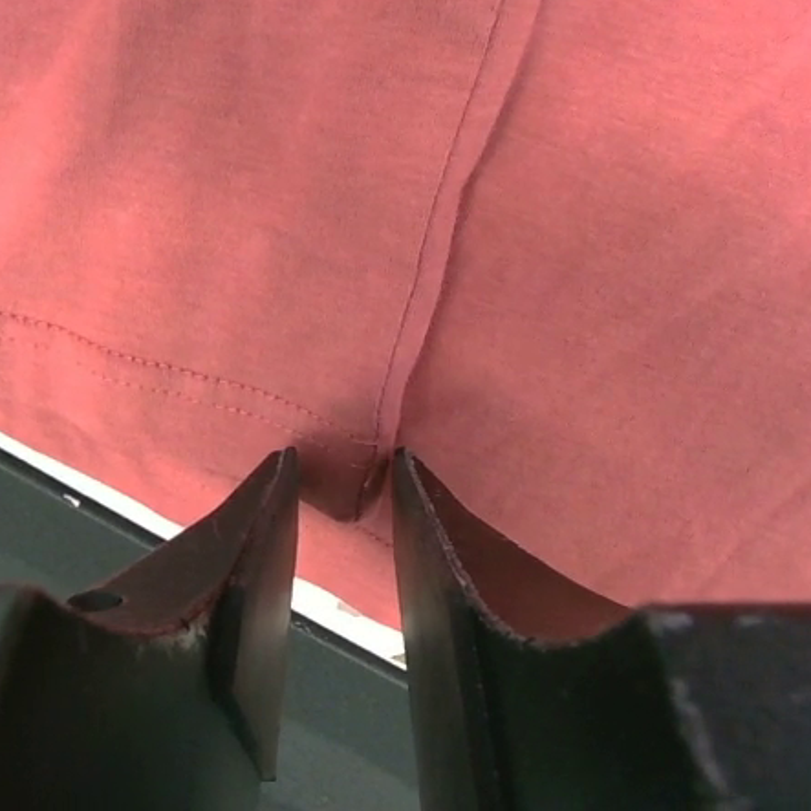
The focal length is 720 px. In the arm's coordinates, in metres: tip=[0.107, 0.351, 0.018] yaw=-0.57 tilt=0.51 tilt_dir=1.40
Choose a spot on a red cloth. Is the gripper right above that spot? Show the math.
Red cloth: pixel (548, 215)
Going straight down, the gripper lands at: (347, 459)
Offset right in the image: about 0.036 m
Offset up in the image: about 0.053 m
Image right, in the arm's axes = (cos(yaw), sin(yaw)) = (cos(-0.57), sin(-0.57)) = (0.842, -0.540)
Image up, in the arm's axes = (-sin(yaw), cos(yaw)) = (0.540, 0.842)
Move = offset right * image right + offset up * image up = 0.036 * (0.842, -0.540) + 0.053 * (0.540, 0.842) = (0.059, 0.025) m
Target = tip + move = (0.107, 0.351) + (0.059, 0.025) = (0.166, 0.376) m
Distance to move = sqrt(0.059^2 + 0.025^2) = 0.064 m
Lined up (within 0.02 m)? 0.064 >= 0.02, so no
